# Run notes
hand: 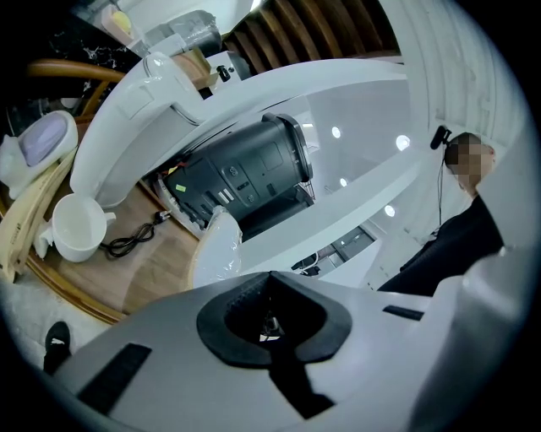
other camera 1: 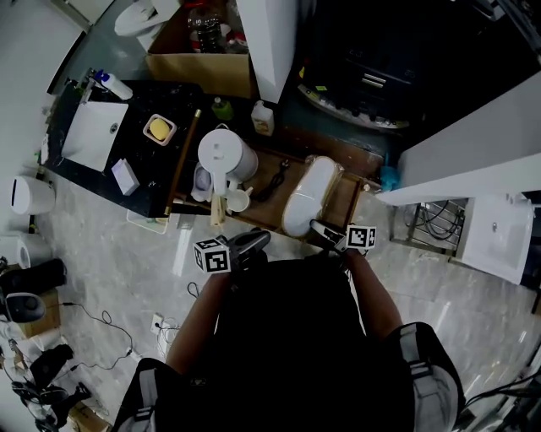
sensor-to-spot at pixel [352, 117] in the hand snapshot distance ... 2700 millimetres
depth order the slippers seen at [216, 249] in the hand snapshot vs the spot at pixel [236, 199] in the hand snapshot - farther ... the spot at pixel [236, 199] in the hand snapshot
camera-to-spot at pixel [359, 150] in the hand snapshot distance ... 3270 millimetres
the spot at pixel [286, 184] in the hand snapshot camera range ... 937 millimetres
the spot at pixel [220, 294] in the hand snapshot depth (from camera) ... 68 millimetres
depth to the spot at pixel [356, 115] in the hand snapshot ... 2552 millimetres
